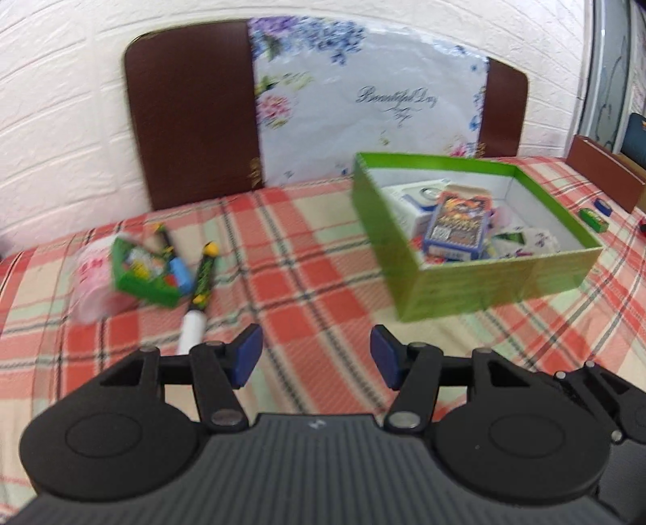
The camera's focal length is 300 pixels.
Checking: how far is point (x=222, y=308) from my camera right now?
25.1 cm or so.
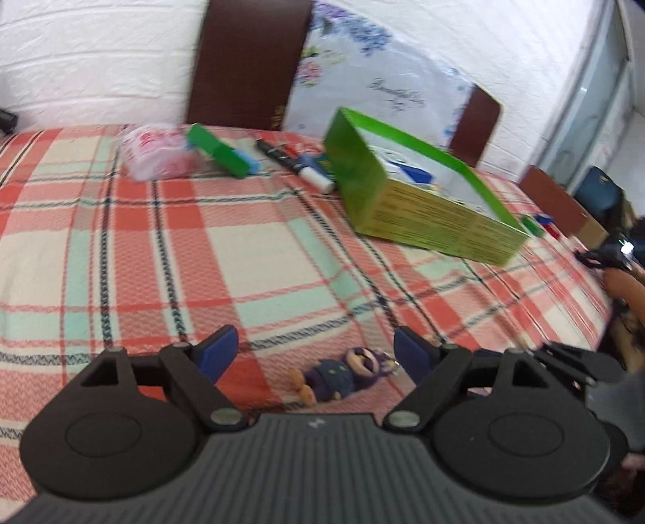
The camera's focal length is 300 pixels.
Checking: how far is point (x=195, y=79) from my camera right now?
38.0 cm or so.
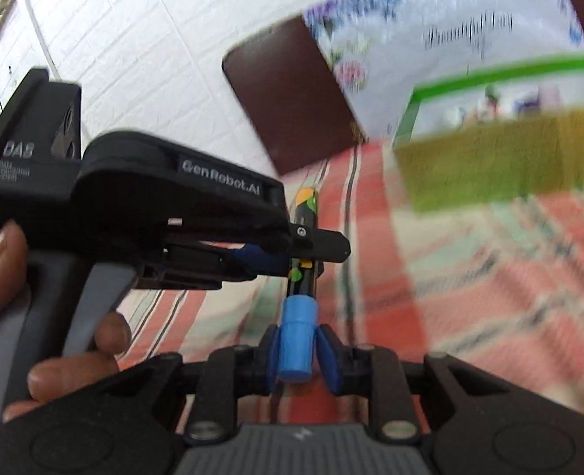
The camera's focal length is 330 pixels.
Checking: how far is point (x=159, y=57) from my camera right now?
52.5 cm or so.
